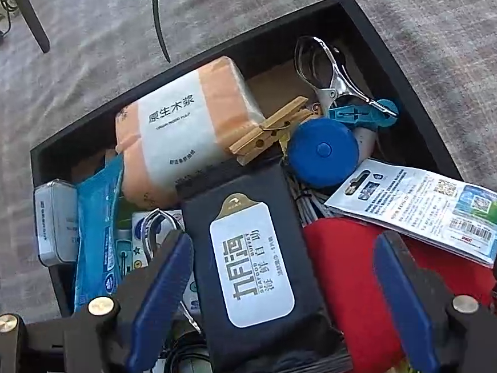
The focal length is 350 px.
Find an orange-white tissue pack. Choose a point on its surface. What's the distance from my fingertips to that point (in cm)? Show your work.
Where the fingertips would meet: at (285, 242), depth ≈ 12.9 cm
Orange-white tissue pack: at (184, 118), depth ≈ 22.8 cm
Ahead = object depth - fingertip depth = 22.8 - 12.9 = 9.9 cm
Right of the fingertips ≈ -6.6 cm
Down from the fingertips ≈ -5.4 cm
Total distance = sqrt(ahead^2 + right^2 + down^2) = sqrt(9.9^2 + (-6.6)^2 + (-5.4)^2) = 13.1 cm
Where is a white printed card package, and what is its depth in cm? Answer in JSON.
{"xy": [424, 207], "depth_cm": 18.2}
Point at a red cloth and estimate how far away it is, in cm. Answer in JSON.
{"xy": [356, 312], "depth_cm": 15.8}
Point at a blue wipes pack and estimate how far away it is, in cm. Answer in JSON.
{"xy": [99, 238], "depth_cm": 21.3}
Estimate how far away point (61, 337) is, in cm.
6.2
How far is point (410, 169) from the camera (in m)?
0.212
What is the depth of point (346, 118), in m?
0.238
